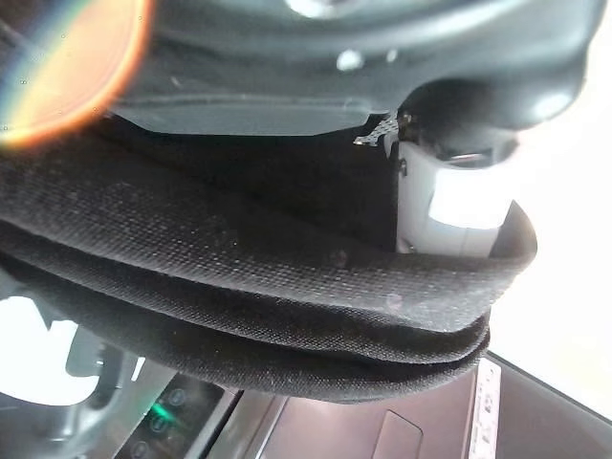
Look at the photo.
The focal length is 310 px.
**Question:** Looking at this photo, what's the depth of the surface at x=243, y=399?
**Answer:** 28.1 cm

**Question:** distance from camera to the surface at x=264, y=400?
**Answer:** 27.9 cm

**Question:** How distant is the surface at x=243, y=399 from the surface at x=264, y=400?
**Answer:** 1.9 cm

